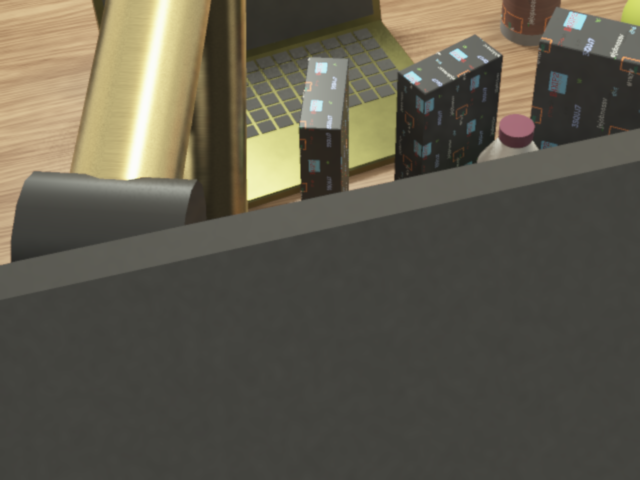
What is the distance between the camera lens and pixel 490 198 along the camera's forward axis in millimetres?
635

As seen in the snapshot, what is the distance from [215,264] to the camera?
0.61m

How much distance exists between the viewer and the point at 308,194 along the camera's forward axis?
1.25 meters

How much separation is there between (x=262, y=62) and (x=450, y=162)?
29.7 cm

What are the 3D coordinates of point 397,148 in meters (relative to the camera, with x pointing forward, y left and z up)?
(1.305, -0.071, 0.084)

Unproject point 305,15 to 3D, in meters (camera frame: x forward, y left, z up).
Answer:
(1.523, 0.015, 0.240)

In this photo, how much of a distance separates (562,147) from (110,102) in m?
0.26

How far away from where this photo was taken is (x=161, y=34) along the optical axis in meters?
0.81

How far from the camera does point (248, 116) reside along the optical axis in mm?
1453

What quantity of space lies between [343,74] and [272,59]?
0.29 metres

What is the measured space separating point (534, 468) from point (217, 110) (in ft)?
1.27

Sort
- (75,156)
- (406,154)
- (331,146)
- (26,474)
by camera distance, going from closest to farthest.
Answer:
(26,474) < (75,156) < (331,146) < (406,154)

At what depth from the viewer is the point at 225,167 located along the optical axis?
1076 millimetres

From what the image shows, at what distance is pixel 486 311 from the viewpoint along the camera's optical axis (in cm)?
69.2

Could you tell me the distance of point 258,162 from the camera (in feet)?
4.61

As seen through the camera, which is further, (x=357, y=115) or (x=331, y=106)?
(x=357, y=115)

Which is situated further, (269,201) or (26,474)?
(269,201)
